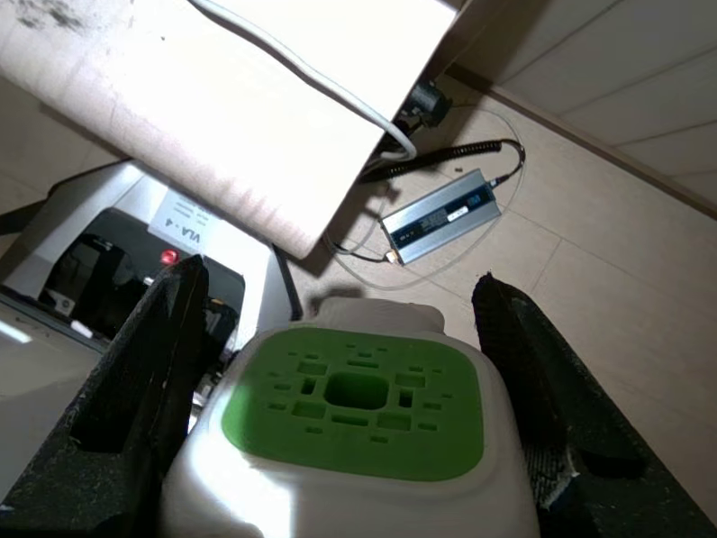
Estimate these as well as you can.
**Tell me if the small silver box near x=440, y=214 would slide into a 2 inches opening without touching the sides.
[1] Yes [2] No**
[2]

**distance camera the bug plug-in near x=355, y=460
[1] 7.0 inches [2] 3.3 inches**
[2]

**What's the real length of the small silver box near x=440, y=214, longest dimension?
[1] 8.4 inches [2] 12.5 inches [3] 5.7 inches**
[1]

